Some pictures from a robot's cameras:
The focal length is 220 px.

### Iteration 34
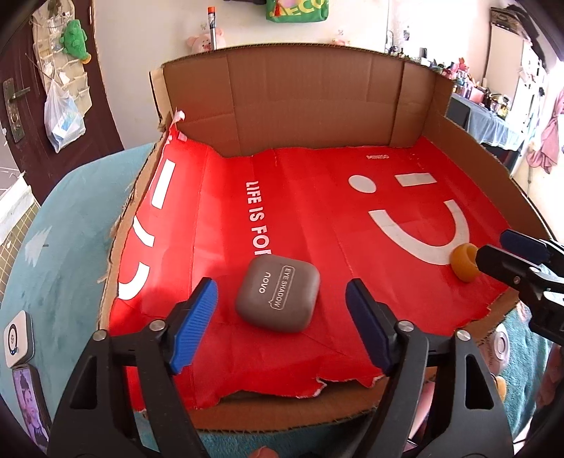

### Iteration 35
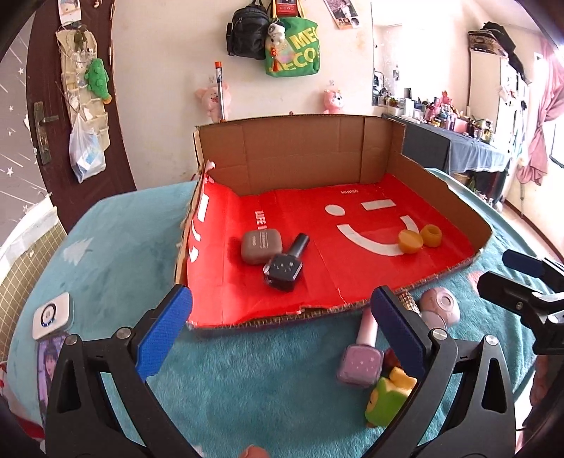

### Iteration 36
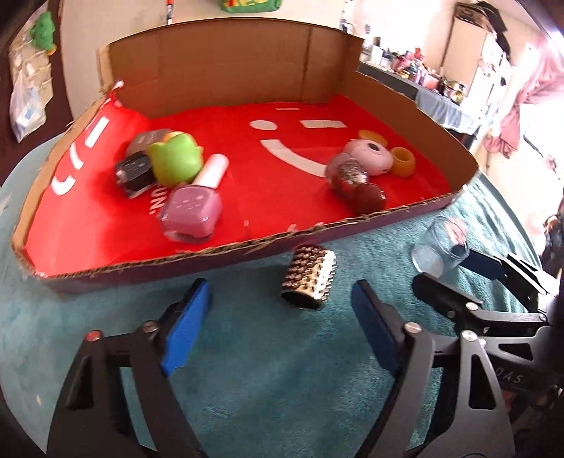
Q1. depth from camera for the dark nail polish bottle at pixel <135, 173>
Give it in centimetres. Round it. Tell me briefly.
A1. 14 centimeters from the camera.

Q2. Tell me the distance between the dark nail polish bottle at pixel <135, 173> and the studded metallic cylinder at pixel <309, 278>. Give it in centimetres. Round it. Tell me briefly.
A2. Close to 15 centimeters.

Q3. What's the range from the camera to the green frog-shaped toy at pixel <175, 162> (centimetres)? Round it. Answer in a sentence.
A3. I'd say 14 centimeters.

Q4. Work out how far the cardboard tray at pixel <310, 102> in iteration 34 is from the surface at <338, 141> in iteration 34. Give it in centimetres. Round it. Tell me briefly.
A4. About 7 centimeters.

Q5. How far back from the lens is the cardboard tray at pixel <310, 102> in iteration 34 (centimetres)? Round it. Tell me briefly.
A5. Estimated at 22 centimeters.

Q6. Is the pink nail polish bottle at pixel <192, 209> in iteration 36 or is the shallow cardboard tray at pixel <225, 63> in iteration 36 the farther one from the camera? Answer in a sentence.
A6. I'd go with the shallow cardboard tray.

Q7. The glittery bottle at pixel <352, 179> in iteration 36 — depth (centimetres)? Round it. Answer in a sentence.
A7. I'd say 16 centimeters.

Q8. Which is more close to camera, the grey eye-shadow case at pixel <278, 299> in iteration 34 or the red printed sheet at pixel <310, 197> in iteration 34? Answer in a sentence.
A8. The grey eye-shadow case is closest.

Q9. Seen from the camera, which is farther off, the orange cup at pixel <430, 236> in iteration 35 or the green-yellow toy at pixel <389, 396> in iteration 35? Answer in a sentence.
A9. The orange cup is deeper.

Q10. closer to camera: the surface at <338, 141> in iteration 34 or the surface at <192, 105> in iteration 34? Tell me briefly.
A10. Closer: the surface at <192, 105> in iteration 34

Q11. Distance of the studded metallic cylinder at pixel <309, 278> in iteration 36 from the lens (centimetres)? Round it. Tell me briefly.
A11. Depth: 11 centimeters.

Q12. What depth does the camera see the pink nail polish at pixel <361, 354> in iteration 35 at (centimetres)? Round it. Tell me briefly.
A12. Maybe 14 centimeters.

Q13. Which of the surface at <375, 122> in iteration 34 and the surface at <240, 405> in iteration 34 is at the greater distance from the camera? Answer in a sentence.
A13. The surface at <375, 122> in iteration 34 sits farther back.

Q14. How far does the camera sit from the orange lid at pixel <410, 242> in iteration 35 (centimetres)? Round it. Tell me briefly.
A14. 24 centimeters.

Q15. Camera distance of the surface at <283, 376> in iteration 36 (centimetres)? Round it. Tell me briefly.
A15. About 9 centimeters from the camera.

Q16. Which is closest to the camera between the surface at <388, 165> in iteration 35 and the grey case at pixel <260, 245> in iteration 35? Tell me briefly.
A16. The grey case at pixel <260, 245> in iteration 35.

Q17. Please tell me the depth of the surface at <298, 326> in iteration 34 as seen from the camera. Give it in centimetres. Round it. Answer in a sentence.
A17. The depth is 12 centimeters.

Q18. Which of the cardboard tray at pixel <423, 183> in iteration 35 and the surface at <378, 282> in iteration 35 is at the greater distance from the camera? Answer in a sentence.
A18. That's the cardboard tray at pixel <423, 183> in iteration 35.

